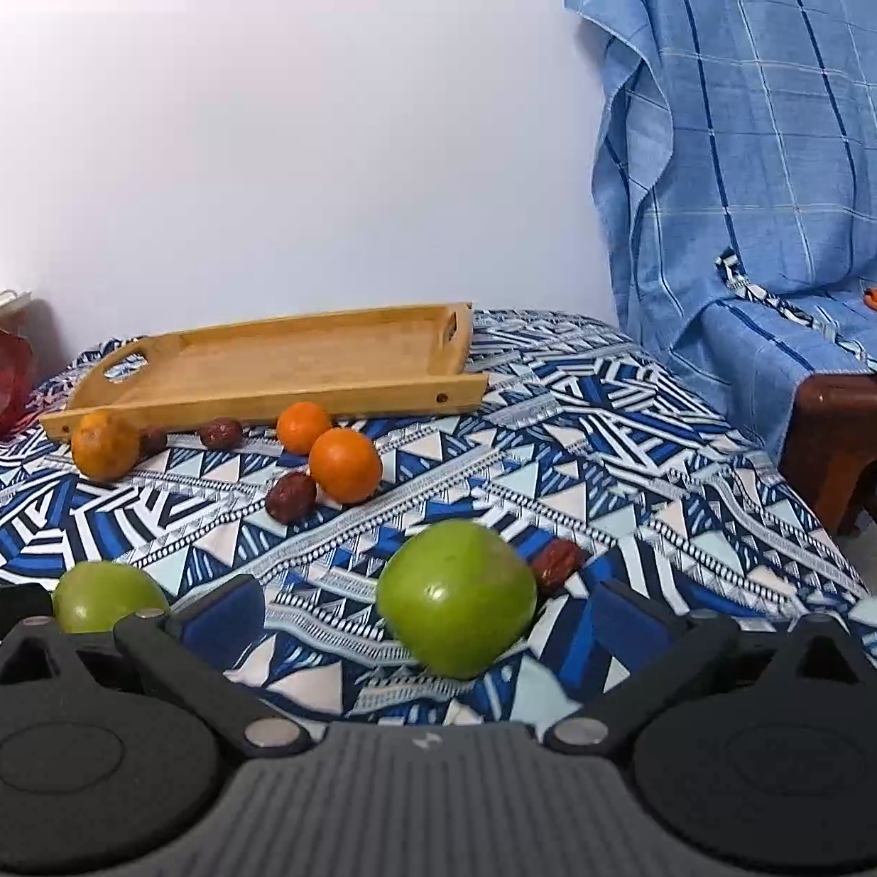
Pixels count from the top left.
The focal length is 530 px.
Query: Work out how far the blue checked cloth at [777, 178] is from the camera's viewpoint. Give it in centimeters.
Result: Estimated at 51.6 cm.
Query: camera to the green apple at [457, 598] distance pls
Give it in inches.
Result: I'd estimate 6.7 in.
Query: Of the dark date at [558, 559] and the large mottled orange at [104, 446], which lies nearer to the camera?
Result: Looks like the dark date.
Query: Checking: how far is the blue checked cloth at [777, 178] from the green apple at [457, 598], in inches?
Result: Looks like 27.5 in.
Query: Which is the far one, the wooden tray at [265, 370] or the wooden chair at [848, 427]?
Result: The wooden tray sits farther back.
